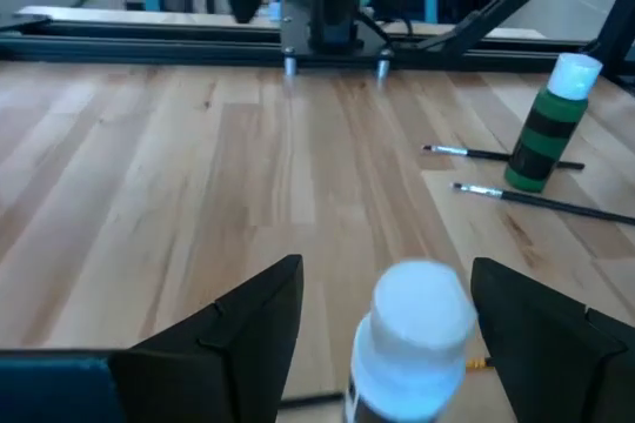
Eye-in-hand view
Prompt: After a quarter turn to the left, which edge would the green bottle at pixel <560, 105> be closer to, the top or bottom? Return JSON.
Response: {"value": "top"}

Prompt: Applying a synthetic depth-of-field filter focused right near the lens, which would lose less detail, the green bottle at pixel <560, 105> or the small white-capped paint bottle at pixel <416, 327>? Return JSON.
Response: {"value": "the small white-capped paint bottle"}

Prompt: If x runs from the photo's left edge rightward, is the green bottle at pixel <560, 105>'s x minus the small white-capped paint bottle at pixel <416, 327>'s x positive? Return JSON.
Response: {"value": "yes"}

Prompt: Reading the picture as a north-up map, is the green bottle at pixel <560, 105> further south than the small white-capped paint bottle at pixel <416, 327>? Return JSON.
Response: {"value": "no"}

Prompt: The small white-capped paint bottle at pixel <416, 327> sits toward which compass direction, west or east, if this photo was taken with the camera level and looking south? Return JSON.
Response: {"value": "west"}

